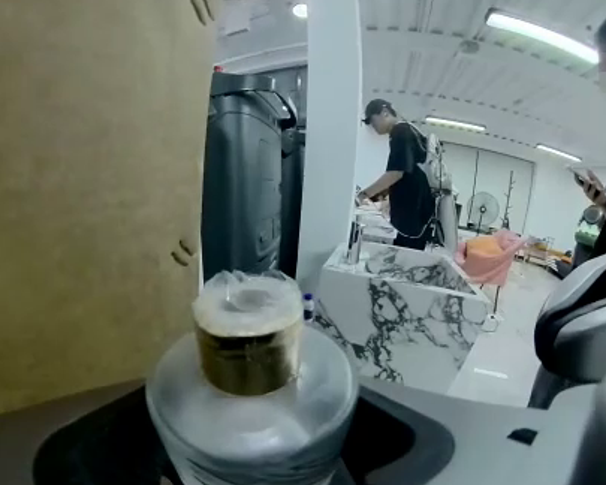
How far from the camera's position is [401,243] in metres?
1.497

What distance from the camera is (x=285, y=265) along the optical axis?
50.92 inches

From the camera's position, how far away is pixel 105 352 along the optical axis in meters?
0.074

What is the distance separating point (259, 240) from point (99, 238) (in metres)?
0.692

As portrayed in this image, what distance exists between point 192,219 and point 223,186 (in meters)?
0.535

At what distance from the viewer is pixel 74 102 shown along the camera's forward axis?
0.042 m

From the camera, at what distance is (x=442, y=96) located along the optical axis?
364.9 cm

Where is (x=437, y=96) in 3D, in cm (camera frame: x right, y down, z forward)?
(255.5, -269.3, 368.7)

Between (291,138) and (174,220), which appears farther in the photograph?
(291,138)

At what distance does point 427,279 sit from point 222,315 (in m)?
1.042

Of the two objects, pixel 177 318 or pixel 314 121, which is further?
pixel 314 121

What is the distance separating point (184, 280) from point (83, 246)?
0.223 feet

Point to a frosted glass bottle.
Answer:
[253, 422]

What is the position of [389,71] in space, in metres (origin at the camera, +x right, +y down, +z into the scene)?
(1.441, -2.679, 3.142)

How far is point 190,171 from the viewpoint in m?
0.102

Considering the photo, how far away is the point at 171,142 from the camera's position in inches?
3.35

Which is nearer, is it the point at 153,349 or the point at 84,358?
the point at 84,358

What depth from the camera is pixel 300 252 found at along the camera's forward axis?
1.195m
